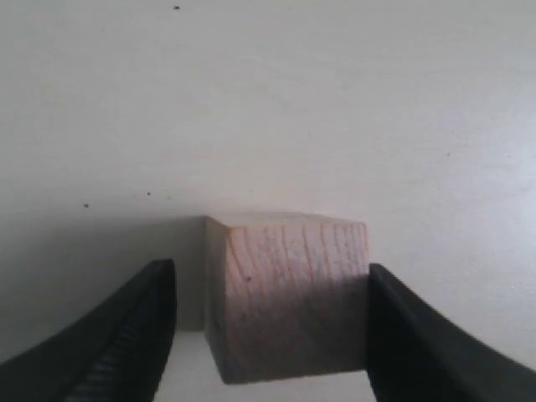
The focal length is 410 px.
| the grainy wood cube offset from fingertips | Right: 0.1 inches; up: 0.7 inches; back: 0.8 inches |
